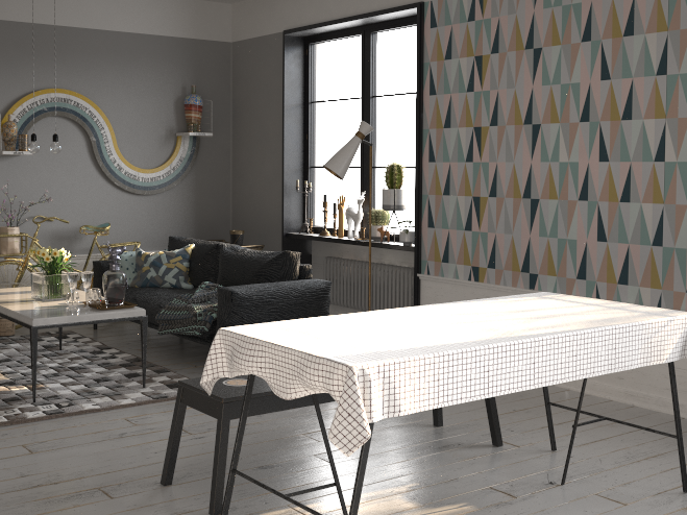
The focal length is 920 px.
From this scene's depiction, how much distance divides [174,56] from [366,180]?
235 cm

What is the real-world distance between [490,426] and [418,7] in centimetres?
342

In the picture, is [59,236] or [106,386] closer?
[106,386]

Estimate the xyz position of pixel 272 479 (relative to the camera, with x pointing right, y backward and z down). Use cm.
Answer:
(-32, -415, 98)

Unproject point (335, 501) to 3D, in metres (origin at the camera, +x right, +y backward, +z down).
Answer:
(-0.04, -3.90, 1.01)

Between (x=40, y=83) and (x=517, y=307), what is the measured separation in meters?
5.34

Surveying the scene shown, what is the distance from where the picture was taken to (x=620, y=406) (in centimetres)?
555

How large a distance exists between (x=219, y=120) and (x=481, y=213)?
11.4ft

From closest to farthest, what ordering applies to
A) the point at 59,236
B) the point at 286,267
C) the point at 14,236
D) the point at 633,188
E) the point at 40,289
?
the point at 633,188 < the point at 40,289 < the point at 286,267 < the point at 14,236 < the point at 59,236

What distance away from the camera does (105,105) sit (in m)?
8.23

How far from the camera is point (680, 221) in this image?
528cm

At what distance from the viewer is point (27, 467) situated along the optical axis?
13.9ft

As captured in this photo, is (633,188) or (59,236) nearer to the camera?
(633,188)

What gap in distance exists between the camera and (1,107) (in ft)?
25.1

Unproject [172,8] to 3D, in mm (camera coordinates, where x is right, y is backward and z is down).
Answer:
(-1616, -8553, -2351)

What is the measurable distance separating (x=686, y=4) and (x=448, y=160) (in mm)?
2041

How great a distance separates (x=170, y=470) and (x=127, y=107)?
5.05 m

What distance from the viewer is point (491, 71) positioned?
632 centimetres

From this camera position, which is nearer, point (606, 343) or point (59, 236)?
point (606, 343)

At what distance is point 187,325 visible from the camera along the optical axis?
6.29 m

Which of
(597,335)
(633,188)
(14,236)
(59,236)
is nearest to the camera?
(597,335)

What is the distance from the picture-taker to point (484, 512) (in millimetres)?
3814

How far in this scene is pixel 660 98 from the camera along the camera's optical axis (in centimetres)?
533
